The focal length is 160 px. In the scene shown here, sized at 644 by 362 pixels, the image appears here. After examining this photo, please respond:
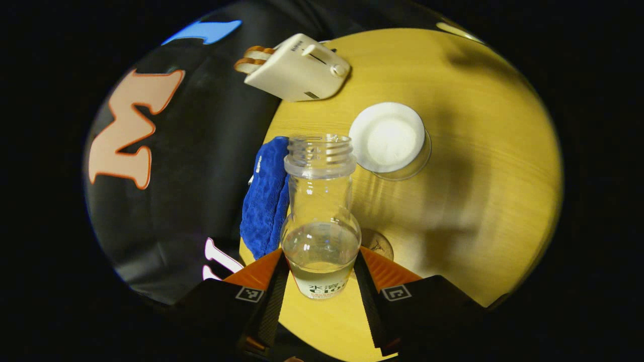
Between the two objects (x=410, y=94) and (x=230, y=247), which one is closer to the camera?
(x=410, y=94)

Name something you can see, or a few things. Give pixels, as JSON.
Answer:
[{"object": "water bottle", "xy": [320, 216]}, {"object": "table", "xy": [478, 166]}]

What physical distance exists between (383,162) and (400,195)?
0.214 ft

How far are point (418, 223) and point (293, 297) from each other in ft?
1.091

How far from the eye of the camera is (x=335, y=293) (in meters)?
0.123

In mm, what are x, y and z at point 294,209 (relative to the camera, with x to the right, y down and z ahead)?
(-17, 19, 98)

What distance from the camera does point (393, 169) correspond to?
140 mm

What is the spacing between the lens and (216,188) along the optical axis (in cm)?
41.8

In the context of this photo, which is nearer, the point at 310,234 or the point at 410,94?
the point at 310,234

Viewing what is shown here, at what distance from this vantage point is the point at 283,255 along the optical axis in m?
0.124

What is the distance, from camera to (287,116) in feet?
1.328

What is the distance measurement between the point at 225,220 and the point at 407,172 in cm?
56.8

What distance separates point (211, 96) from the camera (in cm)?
30.0

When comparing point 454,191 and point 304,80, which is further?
point 304,80

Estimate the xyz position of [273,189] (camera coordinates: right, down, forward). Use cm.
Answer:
(-9.9, 1.5, 31.8)

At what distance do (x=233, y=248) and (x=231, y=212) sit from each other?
0.627ft

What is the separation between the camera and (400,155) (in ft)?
0.487

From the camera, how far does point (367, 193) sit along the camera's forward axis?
21.9cm
